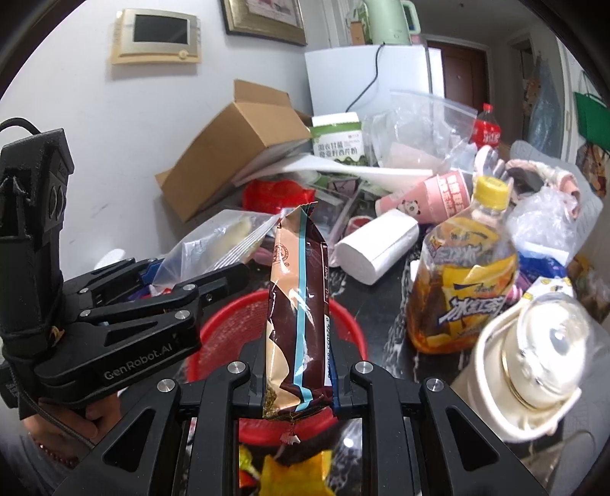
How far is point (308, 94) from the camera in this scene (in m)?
0.872

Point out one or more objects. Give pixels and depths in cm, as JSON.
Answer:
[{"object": "open cardboard box", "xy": [232, 140], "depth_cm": 29.1}]

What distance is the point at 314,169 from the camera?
357mm

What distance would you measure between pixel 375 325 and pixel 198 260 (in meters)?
0.232

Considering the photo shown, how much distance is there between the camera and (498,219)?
5.42 inches

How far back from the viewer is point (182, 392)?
64mm

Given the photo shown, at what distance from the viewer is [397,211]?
0.372 m

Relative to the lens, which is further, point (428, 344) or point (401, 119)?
point (401, 119)

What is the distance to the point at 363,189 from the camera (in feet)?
1.744

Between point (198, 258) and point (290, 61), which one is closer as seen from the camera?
point (198, 258)

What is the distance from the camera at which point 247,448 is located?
0.182 metres

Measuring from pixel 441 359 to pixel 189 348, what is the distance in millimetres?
270

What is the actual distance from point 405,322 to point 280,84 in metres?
0.869

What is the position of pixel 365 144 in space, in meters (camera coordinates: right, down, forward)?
(0.163, -0.289, 0.518)

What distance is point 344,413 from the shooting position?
63mm

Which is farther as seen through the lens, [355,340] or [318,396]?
[355,340]

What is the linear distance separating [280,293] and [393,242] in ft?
0.908

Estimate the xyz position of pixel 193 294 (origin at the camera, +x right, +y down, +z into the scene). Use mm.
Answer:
(-54, 17, 109)
